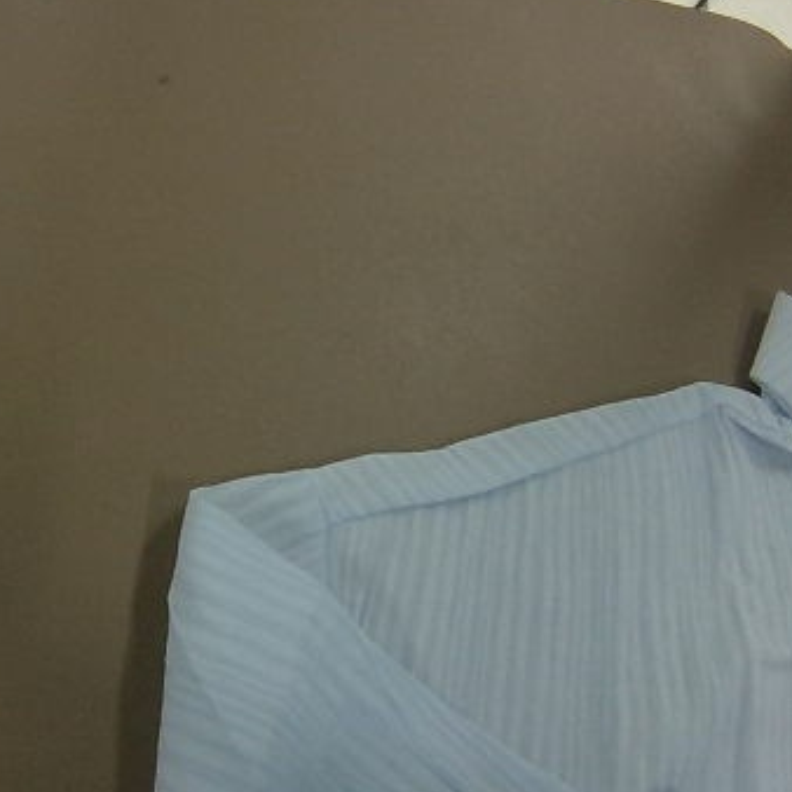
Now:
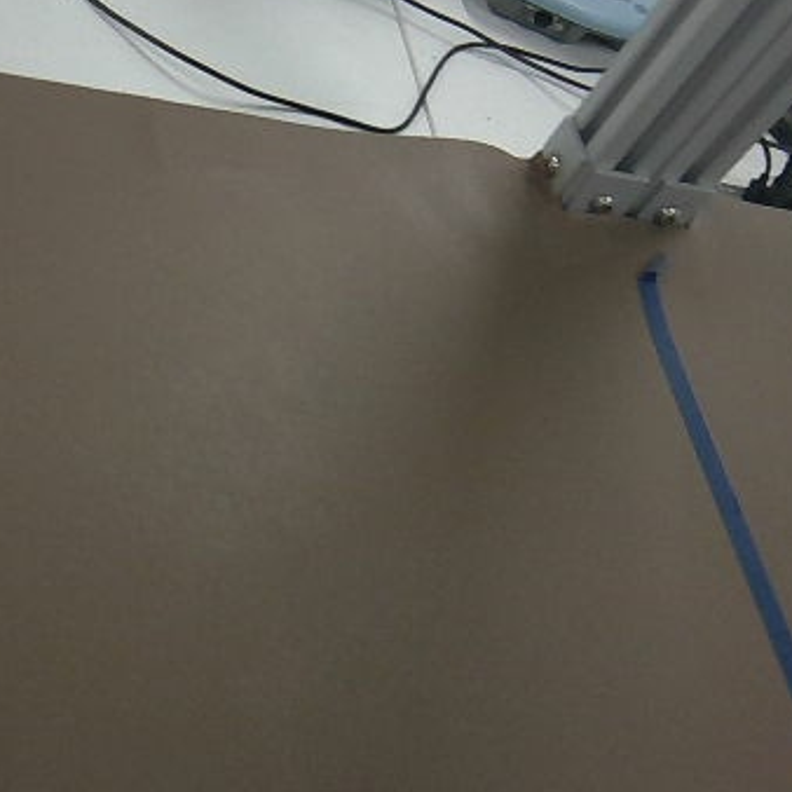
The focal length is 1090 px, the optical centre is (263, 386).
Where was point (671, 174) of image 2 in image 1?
out of view
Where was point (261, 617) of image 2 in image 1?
[436, 405]
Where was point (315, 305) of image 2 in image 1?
[549, 145]
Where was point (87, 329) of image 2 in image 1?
[327, 118]
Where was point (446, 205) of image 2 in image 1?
[706, 80]
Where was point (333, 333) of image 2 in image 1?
[562, 175]
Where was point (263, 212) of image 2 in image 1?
[517, 48]
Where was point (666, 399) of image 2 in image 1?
out of view
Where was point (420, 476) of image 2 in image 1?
[619, 323]
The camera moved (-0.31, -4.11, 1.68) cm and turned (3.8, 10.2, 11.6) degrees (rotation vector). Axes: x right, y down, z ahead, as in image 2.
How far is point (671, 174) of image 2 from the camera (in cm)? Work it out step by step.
Match in image 1: out of view, so can't triangulate
Estimated depth ≈ 43.4 cm
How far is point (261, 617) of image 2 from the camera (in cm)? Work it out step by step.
Match in image 1: (436, 405)
Lens distortion: small
Without the rotation = (436, 405) rotated by (-3.8, -10.2, -11.6) degrees = (250, 461)
Parallax in y = 461 - 617 = -156 px
Pixels from centre = 461 - 386 = 75 px
Depth = (focal length · move down - pixels from centre · move ahead) / parallax = (1090 · (-4.11) - 75 · 1.68) / (-156) = (-4479.9 - 126) / (-156) = -4605.9 / (-156) = 29.5 cm
